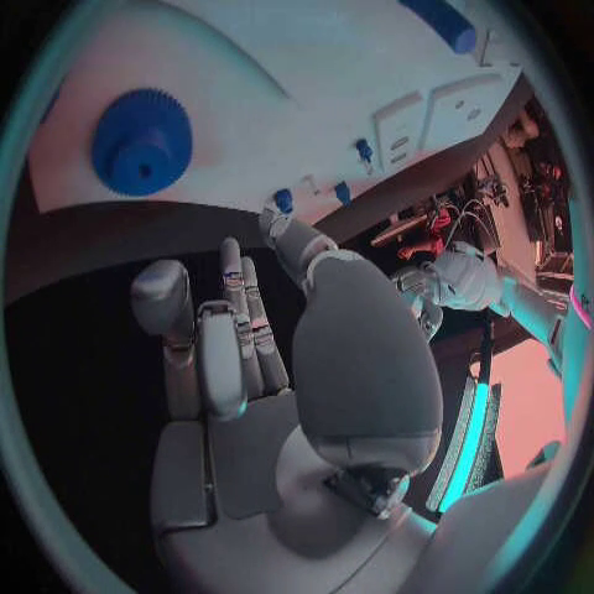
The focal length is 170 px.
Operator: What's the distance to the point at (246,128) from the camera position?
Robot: 9.2 centimetres
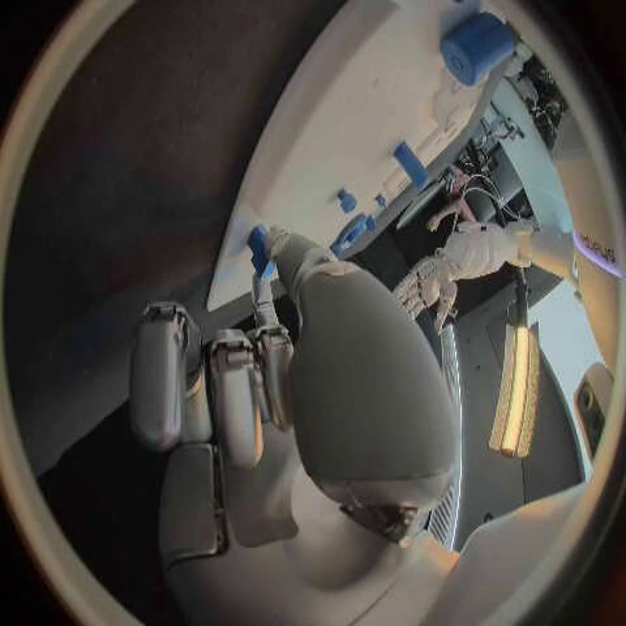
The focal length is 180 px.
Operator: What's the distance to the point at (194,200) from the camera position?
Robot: 7.6 centimetres
